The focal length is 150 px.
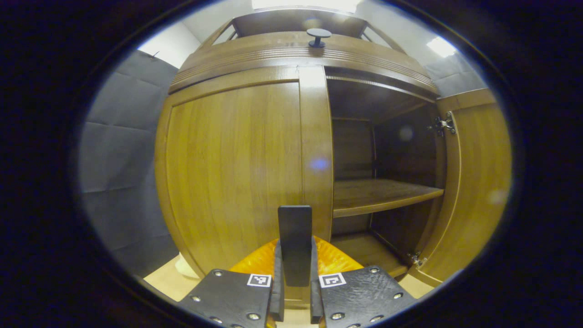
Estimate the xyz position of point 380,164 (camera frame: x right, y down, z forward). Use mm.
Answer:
(339, -10, 481)

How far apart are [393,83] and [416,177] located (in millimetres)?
286

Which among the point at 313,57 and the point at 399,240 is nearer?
the point at 313,57

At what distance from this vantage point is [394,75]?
168 millimetres

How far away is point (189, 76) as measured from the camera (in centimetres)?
15.8

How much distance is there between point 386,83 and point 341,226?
572 mm

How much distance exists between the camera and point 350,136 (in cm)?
51.3

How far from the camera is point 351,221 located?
530mm

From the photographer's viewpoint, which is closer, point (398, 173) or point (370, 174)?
point (398, 173)

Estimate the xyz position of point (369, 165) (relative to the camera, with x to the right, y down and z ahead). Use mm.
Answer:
(314, -9, 523)

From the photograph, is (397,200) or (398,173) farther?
(398,173)

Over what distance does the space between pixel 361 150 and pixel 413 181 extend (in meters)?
0.256

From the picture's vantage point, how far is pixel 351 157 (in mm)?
519

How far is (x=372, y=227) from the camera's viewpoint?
0.503 metres

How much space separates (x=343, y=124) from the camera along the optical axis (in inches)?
19.97

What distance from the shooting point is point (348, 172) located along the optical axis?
0.523m

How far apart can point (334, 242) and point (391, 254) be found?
0.237m
